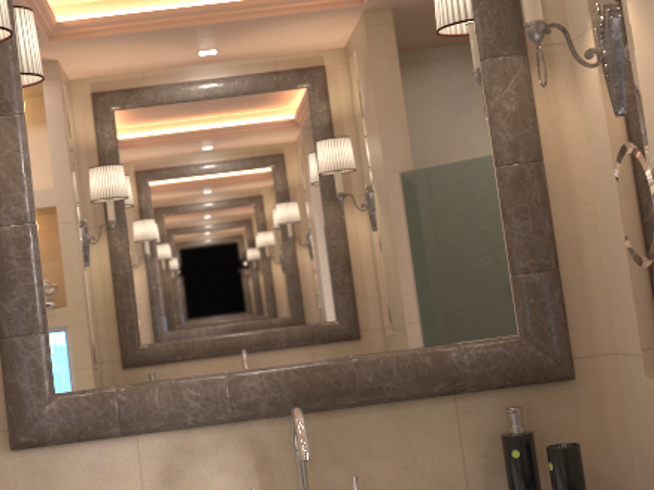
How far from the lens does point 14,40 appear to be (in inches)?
103

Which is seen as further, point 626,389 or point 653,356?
point 626,389

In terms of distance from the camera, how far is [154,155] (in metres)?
2.64

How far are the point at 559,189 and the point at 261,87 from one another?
64 cm

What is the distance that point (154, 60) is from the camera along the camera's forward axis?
8.69 ft

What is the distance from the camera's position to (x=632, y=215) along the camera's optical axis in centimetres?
250

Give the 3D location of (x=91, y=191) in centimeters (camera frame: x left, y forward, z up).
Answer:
(47, 262, 11)

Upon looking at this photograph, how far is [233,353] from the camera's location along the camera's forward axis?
8.64 ft

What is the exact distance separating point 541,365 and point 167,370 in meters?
0.74

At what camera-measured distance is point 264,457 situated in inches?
104

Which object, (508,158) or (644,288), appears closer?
(644,288)

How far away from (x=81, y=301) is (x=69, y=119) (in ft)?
1.20

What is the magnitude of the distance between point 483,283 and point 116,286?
0.73 metres

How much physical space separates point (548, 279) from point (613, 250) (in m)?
0.14

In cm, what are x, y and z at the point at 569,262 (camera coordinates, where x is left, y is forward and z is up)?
(-49, 272, -3)

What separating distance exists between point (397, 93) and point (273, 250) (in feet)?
1.34

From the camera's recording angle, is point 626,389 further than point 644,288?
Yes

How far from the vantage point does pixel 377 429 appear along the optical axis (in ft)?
8.76

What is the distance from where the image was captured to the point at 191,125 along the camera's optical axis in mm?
2647

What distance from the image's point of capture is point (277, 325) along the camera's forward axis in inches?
104

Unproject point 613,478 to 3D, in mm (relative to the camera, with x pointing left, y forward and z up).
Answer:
(-567, 2710, -464)
